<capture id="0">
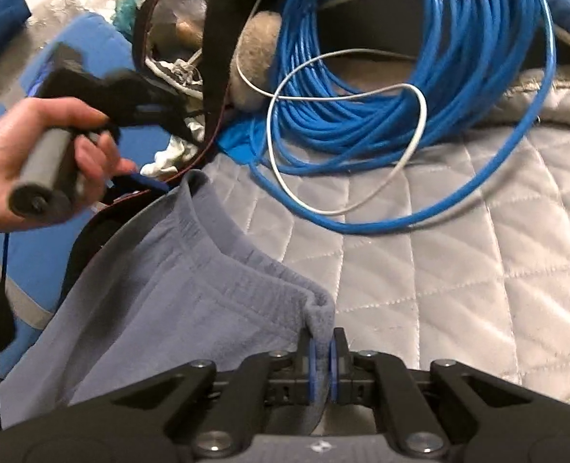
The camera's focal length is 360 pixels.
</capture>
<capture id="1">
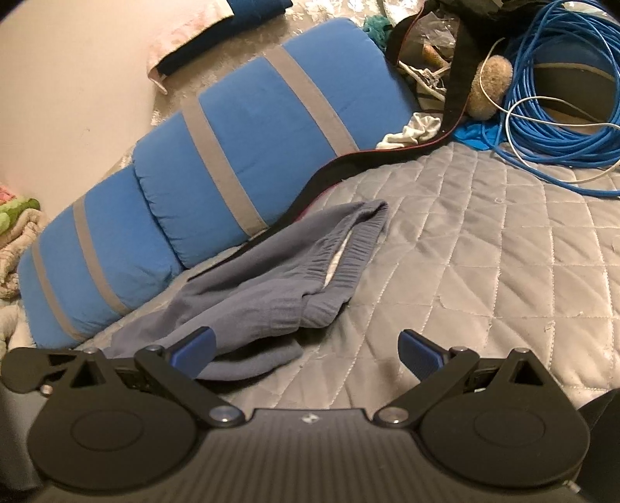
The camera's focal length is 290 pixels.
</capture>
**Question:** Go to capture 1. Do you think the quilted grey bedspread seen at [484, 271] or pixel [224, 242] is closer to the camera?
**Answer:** The quilted grey bedspread seen at [484, 271].

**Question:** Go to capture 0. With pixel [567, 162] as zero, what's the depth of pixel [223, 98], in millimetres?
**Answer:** 278 mm.

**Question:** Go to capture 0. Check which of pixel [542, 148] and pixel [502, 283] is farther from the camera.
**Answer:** Pixel [542, 148].

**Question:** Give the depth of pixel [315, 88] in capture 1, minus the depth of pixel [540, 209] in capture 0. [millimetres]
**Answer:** 331 mm.

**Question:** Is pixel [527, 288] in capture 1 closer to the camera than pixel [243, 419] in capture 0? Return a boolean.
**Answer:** False

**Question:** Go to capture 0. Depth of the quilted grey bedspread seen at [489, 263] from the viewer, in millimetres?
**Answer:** 149 mm.

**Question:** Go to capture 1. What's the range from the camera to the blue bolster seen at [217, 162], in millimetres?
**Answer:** 517 mm.

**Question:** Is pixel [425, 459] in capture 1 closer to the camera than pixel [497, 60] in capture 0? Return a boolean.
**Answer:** True

